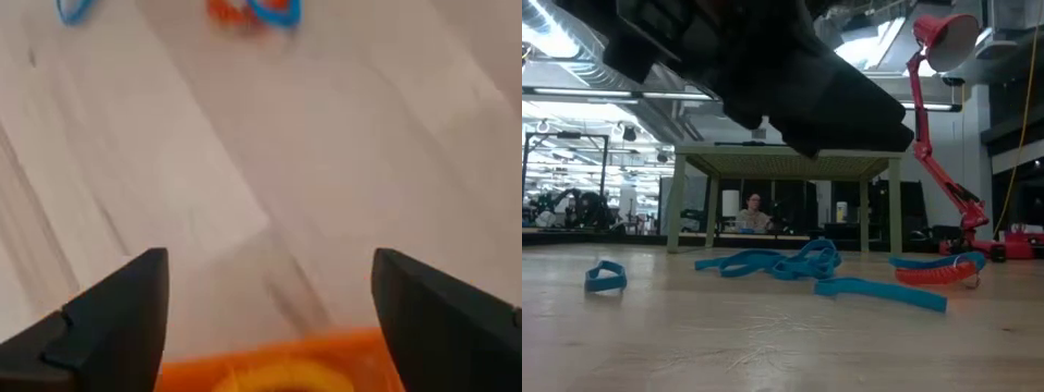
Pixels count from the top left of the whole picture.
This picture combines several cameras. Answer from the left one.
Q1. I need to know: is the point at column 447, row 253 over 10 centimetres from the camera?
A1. Yes.

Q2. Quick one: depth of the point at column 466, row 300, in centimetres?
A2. About 7.9 centimetres.

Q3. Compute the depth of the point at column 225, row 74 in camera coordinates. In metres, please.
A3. About 0.258 metres.

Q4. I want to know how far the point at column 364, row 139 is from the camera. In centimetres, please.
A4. About 25.6 centimetres.

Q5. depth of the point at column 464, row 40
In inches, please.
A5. About 10.7 inches.

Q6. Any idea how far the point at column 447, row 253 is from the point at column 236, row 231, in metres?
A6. About 0.107 metres.

